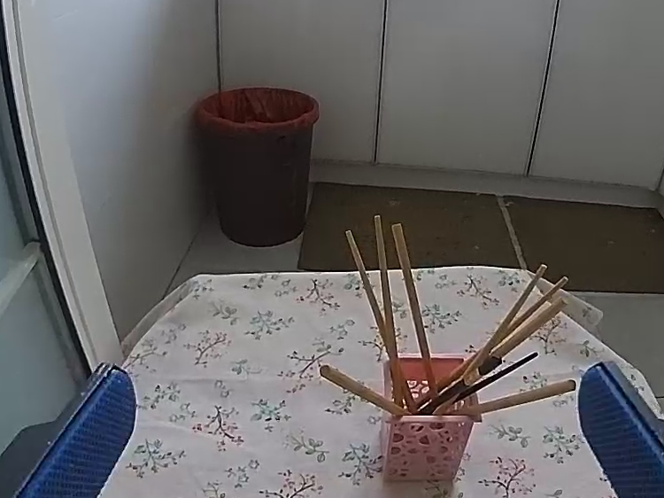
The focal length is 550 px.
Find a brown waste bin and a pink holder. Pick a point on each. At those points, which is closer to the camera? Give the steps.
Brown waste bin: at (254, 132), depth ~ 105.1 cm
Pink holder: at (421, 444), depth ~ 43.3 cm
Compare the depths: 43.3 < 105.1
Closer: pink holder
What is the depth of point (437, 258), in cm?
121.5
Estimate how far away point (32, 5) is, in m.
0.36
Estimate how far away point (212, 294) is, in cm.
66.4
